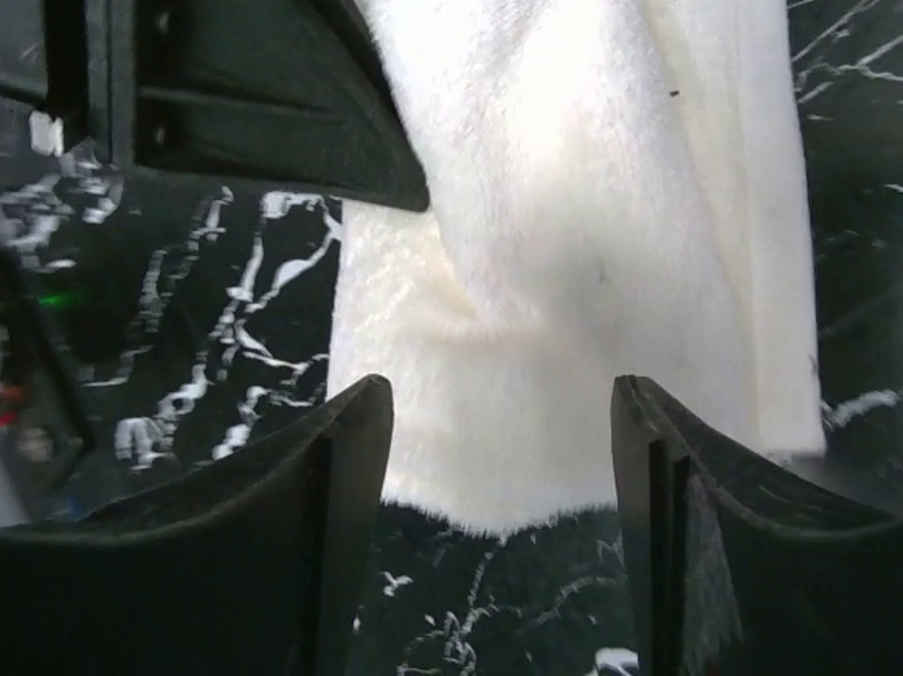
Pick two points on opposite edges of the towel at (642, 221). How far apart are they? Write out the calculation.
Real size ~ 14.3 cm
Edges: (342, 242), (807, 211)
Size in the image = sqrt((807 - 342)**2 + (242 - 211)**2) = 466 px
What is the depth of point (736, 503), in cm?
7.5
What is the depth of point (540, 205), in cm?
17.9
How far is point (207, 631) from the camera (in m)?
0.06
